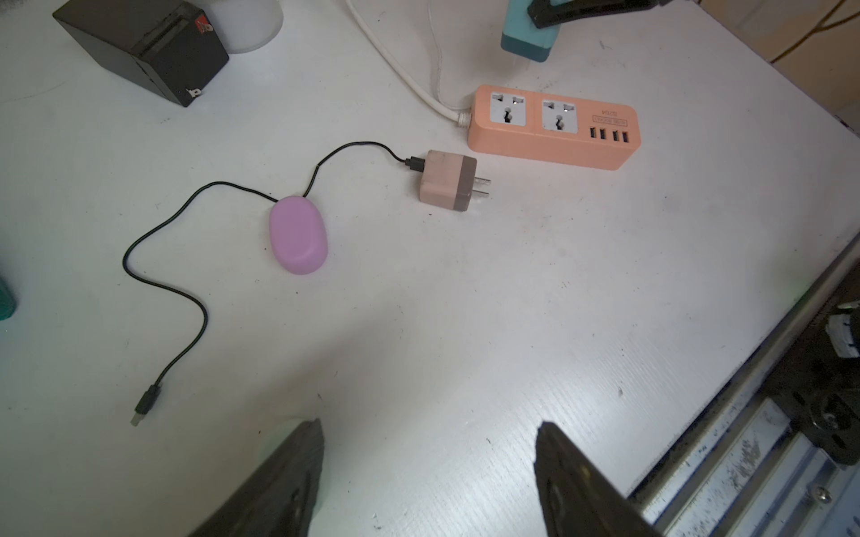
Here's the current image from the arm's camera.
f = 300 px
Operator: need distance the orange power strip at column 533, row 125 to the connector at column 449, row 180
Robot: That's roughly 9.3cm.
Operator: What is the true length of the orange power strip at column 533, row 125, not its size in pixels?
Robot: Roughly 15.7cm at its longest.
